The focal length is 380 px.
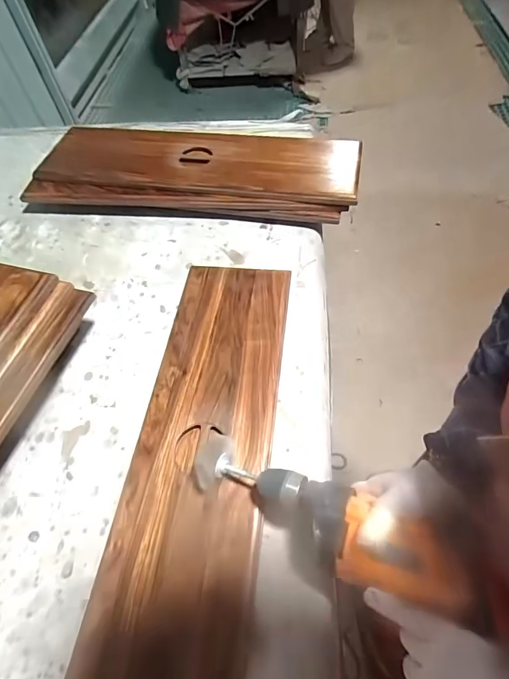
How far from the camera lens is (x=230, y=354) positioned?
0.58 m

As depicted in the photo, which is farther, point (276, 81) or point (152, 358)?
point (276, 81)

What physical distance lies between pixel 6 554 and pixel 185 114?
2602 mm

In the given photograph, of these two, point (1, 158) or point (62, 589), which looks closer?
point (62, 589)

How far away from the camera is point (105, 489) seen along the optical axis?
505 mm

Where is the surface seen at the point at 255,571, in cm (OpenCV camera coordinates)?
(0.1, 26.1, 43.5)

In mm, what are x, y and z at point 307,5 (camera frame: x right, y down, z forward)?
(310, -1967, 2215)

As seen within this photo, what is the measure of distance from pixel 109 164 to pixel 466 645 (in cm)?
86.7

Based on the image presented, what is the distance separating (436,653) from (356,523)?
109mm

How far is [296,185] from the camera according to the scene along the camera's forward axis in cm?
69.5

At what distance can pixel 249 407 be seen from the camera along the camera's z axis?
1.779 feet

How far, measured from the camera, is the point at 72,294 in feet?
1.82

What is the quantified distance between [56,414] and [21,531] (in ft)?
0.49

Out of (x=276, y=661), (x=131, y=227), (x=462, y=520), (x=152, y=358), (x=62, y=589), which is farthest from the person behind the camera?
(x=131, y=227)

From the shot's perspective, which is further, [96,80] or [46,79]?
[96,80]

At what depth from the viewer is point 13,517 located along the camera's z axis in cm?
48.3

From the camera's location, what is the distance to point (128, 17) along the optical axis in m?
2.13

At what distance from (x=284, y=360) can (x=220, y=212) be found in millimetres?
337

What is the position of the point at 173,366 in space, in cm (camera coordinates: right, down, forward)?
(-12.2, 4.0, 57.5)

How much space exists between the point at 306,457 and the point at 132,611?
25.5 centimetres

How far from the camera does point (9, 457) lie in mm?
531

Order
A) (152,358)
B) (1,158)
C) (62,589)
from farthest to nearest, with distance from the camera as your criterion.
(1,158) > (152,358) > (62,589)

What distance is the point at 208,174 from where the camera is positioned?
0.73 meters
